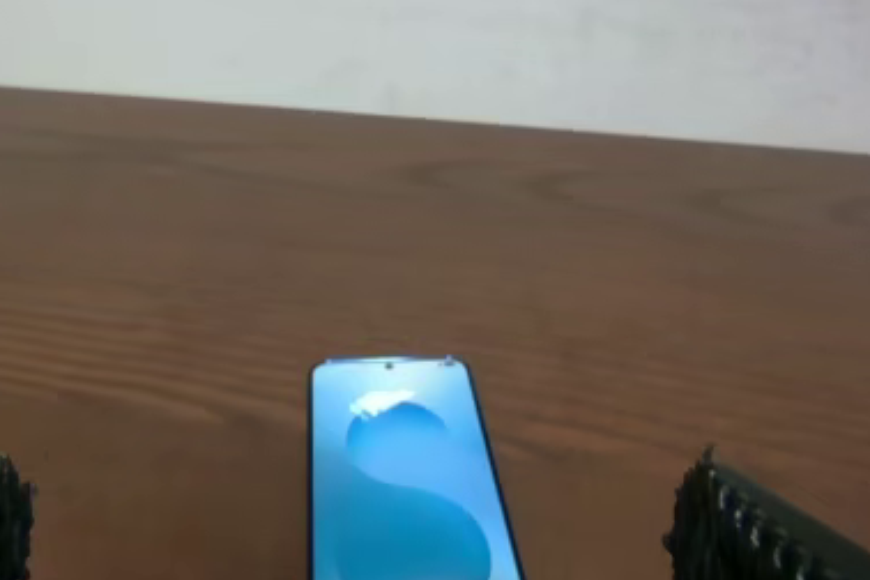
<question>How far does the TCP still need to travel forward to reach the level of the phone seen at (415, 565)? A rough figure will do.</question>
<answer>around 4 inches</answer>
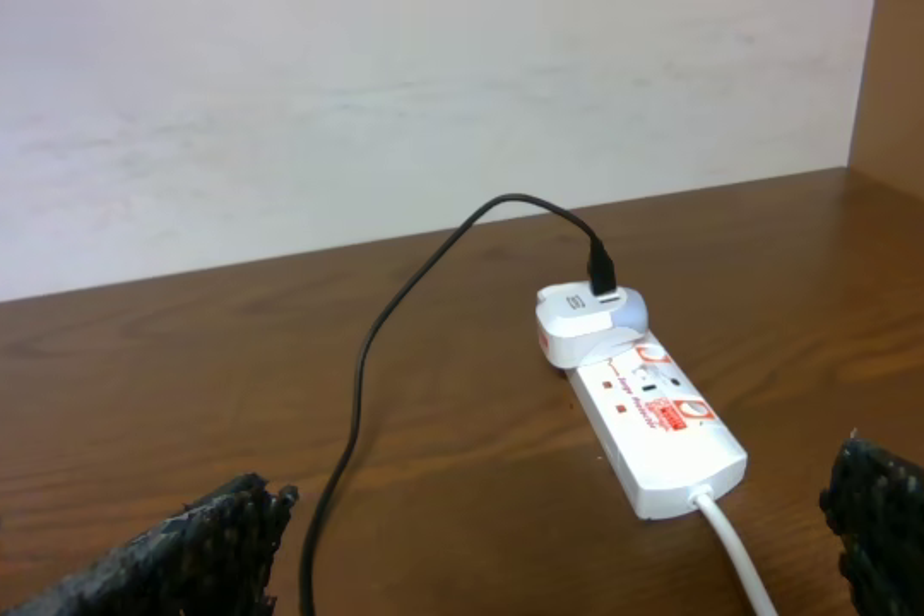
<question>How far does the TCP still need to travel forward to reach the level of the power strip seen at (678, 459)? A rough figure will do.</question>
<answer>around 6 inches</answer>
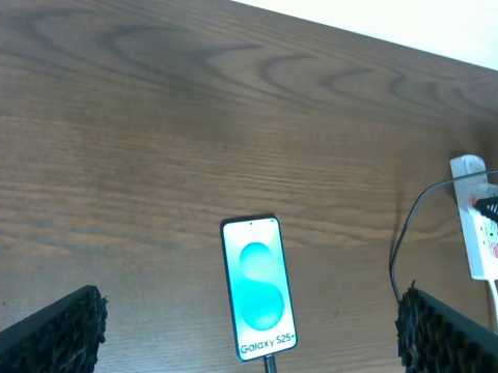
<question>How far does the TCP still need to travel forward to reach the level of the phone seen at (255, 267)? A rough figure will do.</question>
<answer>around 10 inches</answer>
